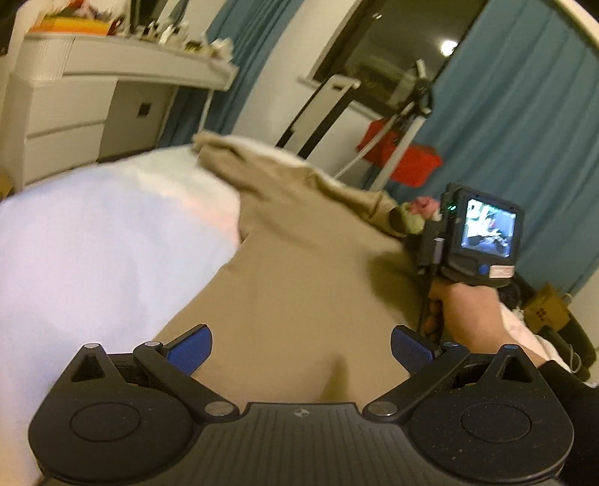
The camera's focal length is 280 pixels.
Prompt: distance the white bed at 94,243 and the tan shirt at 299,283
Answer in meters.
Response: approx. 0.186 m

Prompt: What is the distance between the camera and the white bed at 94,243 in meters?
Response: approx. 0.176 m

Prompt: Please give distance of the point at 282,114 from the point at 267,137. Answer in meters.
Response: approx. 0.172 m

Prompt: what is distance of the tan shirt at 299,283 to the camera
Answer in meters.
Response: approx. 0.265 m

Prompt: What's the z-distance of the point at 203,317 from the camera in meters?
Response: approx. 0.186 m

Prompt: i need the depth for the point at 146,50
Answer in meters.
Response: approx. 0.697 m

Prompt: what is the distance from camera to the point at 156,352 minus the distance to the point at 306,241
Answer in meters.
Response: approx. -0.231 m

